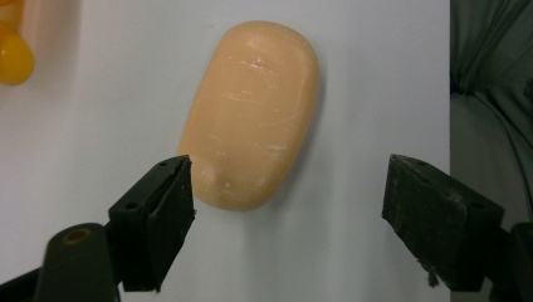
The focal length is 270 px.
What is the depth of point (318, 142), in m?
0.150
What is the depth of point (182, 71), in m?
0.161
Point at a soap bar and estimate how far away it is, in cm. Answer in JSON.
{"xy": [252, 108], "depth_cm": 12.9}
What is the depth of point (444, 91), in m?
0.144
